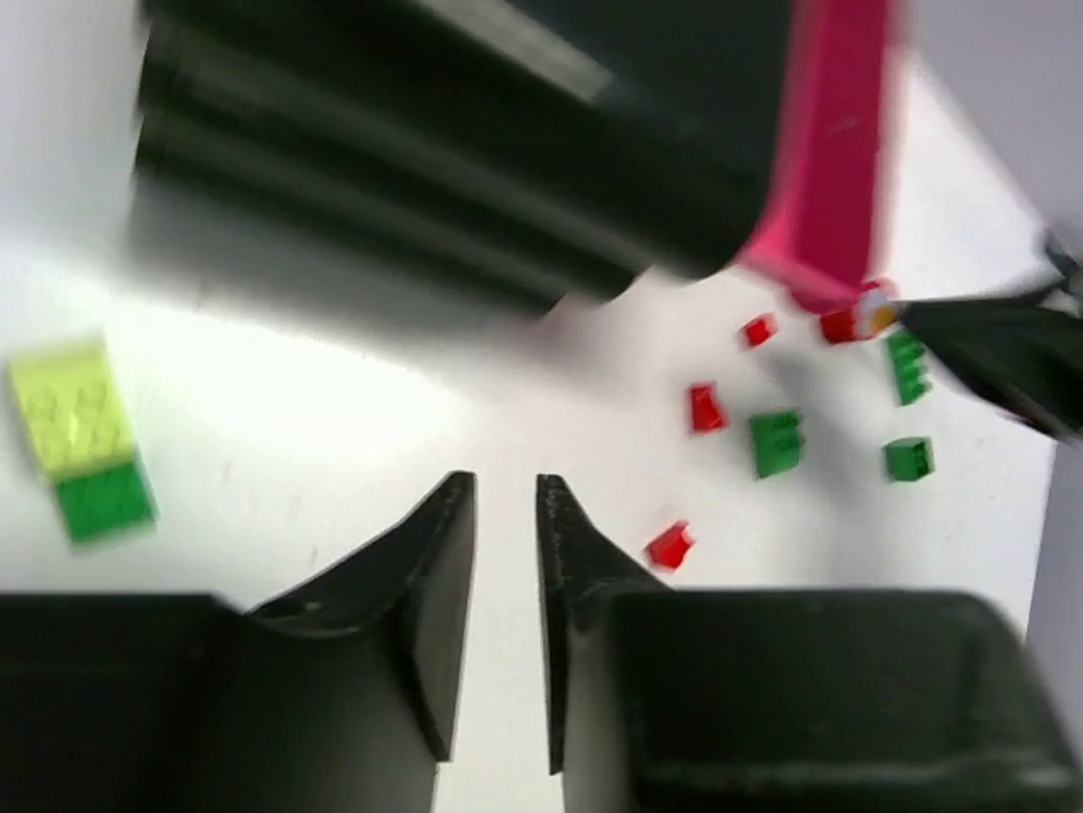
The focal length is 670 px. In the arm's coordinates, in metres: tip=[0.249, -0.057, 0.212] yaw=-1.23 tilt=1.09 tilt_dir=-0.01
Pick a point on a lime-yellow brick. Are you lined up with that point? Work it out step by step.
Lime-yellow brick: pixel (68, 407)
Where the gripper would land if lowered straight down: (287, 481)
Gap right in the image ≈ -0.088 m
Gap up in the image ≈ 0.028 m
Image right, in the arm's axes = (cos(yaw), sin(yaw)) = (cos(-1.23), sin(-1.23)) = (0.334, -0.942)
Image up, in the arm's axes = (-sin(yaw), cos(yaw)) = (0.942, 0.334)
Move = gap right × image right + gap up × image up = -0.088 × (0.334, -0.942) + 0.028 × (0.942, 0.334) = (-0.003, 0.092) m
Goal = tip + move = (0.249, -0.057) + (-0.003, 0.092) = (0.246, 0.035) m
Length of the move = √((-0.003)² + 0.092²) = 0.092 m
Lined up (within 0.02 m)? 0.092 ≥ 0.02, so no
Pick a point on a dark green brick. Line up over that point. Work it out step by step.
Dark green brick: pixel (105, 500)
Where the gripper would land if lowered straight down: (287, 481)
Gap right in the image ≈ -0.073 m
Gap up in the image ≈ -0.008 m
Image right, in the arm's axes = (cos(yaw), sin(yaw)) = (cos(-1.23), sin(-1.23)) = (0.334, -0.942)
Image up, in the arm's axes = (-sin(yaw), cos(yaw)) = (0.942, 0.334)
Move = gap right × image right + gap up × image up = -0.073 × (0.334, -0.942) + (-0.008) × (0.942, 0.334) = (-0.032, 0.066) m
Goal = tip + move = (0.249, -0.057) + (-0.032, 0.066) = (0.217, 0.009) m
Length of the move = √((-0.032)² + 0.066²) = 0.073 m
Lined up to begin with (within 0.02 m)? 0.073 ≥ 0.02, so no
